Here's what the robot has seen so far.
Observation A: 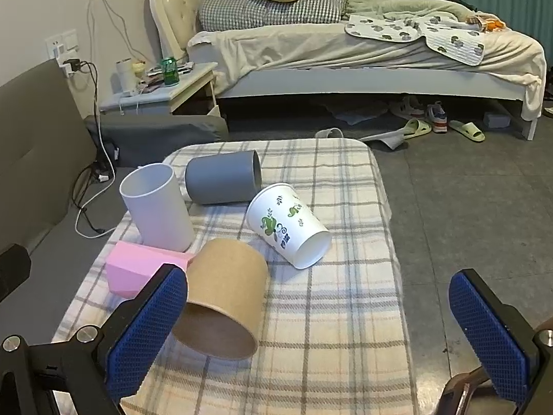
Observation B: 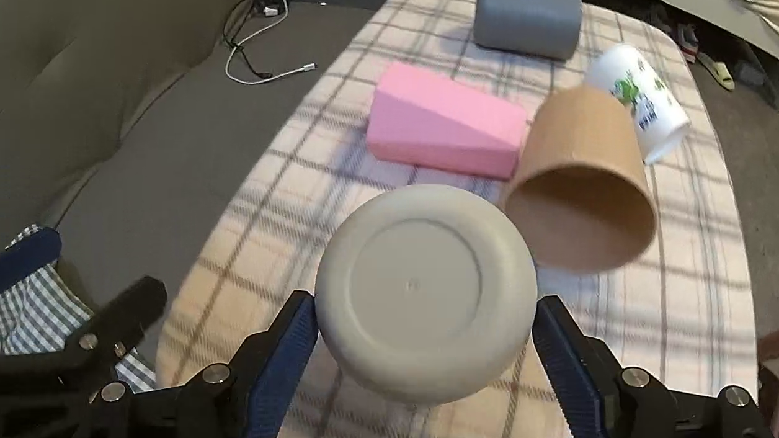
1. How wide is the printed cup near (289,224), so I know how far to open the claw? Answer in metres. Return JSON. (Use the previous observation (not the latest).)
{"result_m": 0.059}
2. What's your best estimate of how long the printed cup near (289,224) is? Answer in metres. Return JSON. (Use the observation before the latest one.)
{"result_m": 0.102}
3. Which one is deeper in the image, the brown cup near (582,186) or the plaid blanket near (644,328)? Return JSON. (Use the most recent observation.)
{"result": "brown cup"}
